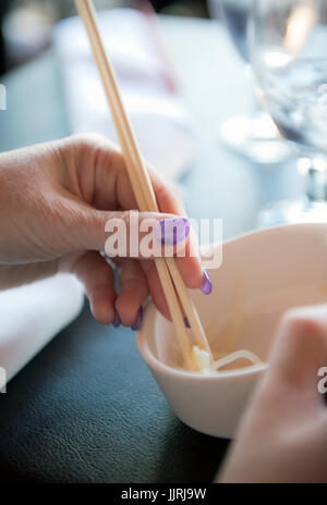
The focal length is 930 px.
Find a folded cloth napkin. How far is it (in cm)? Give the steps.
Position in the image: (134, 85)
Edge pixels: (73, 17), (186, 165)
Size in pixels = sqrt((186 - 73)^2 + (165 - 17)^2) = 186 px
True size: about 18.5 cm
Distance = focal length * true size / size in pixels = 930 * 18.5 / 186 = 92.5 cm
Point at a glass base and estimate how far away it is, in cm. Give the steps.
Position in the image: (256, 139)
Edge pixels: (222, 125), (294, 155)
Size in pixels = sqrt((294 - 222)^2 + (155 - 125)^2) = 78 px
True size: about 7.2 cm
Distance = focal length * true size / size in pixels = 930 * 7.2 / 78 = 85.8 cm
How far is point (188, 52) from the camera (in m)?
1.100
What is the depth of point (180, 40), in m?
1.145
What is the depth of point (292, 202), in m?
0.765
